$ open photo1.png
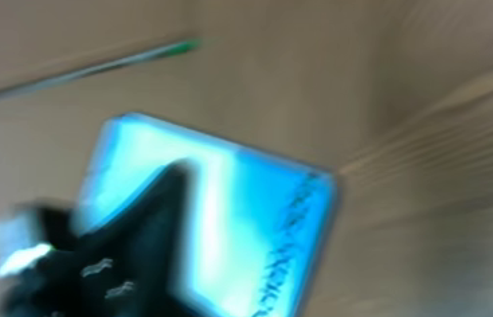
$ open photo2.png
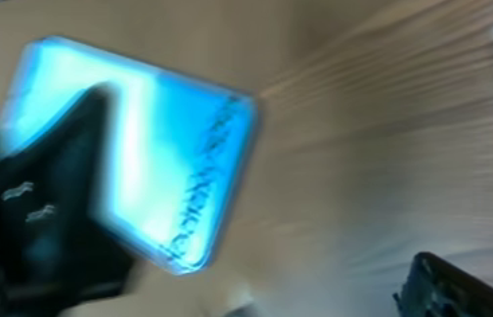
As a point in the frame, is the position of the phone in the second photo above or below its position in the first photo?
above

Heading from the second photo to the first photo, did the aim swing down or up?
up

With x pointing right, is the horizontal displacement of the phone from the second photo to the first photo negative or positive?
positive

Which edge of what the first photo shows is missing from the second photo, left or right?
left

